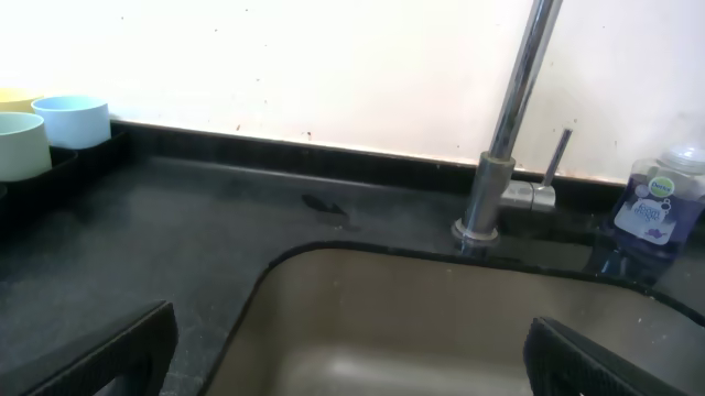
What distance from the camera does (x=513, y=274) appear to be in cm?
35.8

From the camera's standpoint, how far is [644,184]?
0.407 m

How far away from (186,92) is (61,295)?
28.8cm

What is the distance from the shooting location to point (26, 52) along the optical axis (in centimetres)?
47.9

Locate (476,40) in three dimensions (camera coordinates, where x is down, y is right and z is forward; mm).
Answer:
(-182, 141, 404)

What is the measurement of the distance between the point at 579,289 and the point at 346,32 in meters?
0.369

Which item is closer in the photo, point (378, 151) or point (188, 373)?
point (188, 373)

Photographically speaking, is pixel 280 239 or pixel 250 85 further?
pixel 250 85

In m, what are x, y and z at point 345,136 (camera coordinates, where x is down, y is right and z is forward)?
(-0.086, -0.007, 0.478)

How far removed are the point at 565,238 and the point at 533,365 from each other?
1.278 feet

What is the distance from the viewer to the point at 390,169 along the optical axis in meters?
0.473

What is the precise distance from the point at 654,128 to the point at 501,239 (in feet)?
0.800

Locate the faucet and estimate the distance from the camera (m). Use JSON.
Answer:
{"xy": [512, 110], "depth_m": 0.346}

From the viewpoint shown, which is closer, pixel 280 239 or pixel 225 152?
pixel 280 239

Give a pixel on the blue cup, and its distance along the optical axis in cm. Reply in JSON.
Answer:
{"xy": [72, 119], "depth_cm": 41.5}

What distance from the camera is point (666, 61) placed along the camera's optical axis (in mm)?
404

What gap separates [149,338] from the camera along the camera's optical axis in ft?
0.281

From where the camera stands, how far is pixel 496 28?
396 mm

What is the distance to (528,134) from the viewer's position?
1.482 feet
